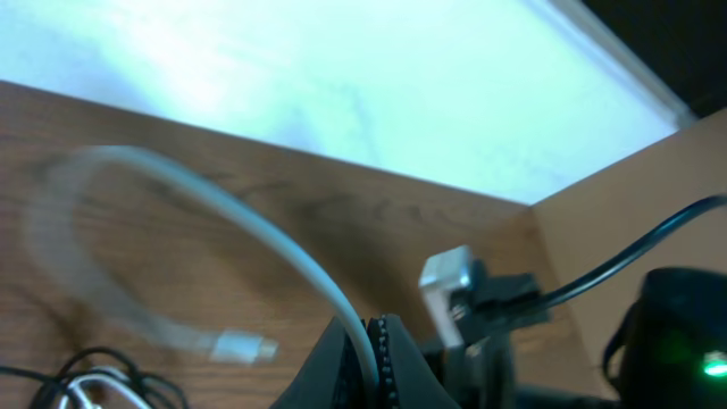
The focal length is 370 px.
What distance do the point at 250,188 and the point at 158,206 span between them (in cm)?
11.9

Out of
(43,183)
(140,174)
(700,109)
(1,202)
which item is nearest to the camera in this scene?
(1,202)

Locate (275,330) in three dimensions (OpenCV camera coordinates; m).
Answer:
(-0.109, 0.150, 0.442)

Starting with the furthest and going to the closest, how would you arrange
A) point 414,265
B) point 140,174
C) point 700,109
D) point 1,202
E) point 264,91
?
1. point 700,109
2. point 414,265
3. point 264,91
4. point 140,174
5. point 1,202

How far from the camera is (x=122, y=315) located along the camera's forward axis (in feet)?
1.17

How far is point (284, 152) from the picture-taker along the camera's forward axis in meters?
0.57

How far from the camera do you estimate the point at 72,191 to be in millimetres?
378

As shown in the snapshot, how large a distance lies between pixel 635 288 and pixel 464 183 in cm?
43.0

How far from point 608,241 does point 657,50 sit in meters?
0.41

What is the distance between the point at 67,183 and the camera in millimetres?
378

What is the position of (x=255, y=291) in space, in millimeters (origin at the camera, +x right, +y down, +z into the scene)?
(-135, 105, 449)

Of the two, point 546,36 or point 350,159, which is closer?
point 546,36

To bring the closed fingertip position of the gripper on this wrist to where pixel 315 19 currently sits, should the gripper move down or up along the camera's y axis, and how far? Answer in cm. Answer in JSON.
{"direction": "up", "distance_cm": 22.8}

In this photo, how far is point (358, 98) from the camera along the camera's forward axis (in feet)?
1.67

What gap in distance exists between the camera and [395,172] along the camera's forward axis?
715 mm

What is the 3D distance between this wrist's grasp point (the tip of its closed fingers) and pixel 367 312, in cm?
45.5

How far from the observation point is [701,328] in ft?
0.45

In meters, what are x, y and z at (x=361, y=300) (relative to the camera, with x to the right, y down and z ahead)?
(-0.007, 0.139, 0.537)

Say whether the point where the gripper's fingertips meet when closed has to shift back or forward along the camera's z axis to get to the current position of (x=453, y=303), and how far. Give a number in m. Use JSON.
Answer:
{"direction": "forward", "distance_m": 0.077}

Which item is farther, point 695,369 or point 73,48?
point 73,48

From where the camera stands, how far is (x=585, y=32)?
49.1 centimetres

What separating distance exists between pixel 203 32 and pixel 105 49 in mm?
103

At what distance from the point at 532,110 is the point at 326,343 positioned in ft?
2.06

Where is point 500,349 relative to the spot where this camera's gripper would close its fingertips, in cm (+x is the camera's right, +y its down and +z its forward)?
(6.5, 3.5, 8.0)

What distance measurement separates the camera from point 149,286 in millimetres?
383

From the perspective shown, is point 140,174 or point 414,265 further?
point 414,265

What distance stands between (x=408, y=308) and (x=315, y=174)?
0.849 ft
